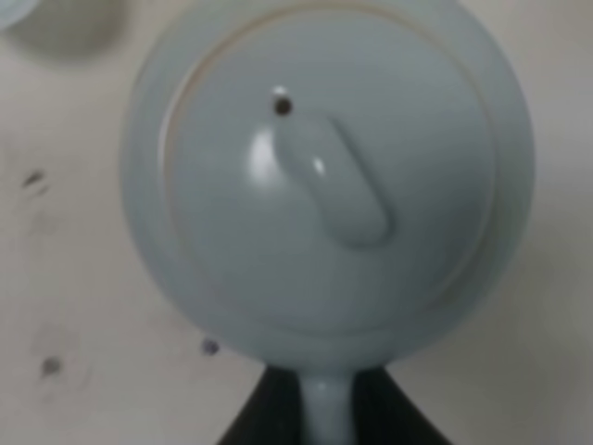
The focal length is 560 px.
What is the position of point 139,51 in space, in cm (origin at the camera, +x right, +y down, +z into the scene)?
(-6.7, -7.5, 24.1)

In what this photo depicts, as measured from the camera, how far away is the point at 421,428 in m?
0.09

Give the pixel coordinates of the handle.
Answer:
[325,407]

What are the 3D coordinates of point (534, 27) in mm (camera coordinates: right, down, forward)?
(118, -99, 281)

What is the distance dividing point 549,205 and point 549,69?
0.07 metres

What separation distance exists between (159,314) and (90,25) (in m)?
0.13

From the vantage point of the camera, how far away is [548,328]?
31.6cm

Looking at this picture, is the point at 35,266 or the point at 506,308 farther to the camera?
the point at 506,308

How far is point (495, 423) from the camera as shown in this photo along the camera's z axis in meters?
0.32

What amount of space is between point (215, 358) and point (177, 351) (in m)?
0.02

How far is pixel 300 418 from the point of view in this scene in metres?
0.10

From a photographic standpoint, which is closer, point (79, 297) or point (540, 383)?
point (79, 297)

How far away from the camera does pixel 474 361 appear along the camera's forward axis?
1.012 ft

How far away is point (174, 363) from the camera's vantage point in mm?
269

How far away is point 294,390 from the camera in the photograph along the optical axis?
0.10 meters

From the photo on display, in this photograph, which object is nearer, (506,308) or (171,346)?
(171,346)

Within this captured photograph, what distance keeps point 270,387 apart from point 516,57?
0.24 m

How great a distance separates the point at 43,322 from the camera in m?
0.25
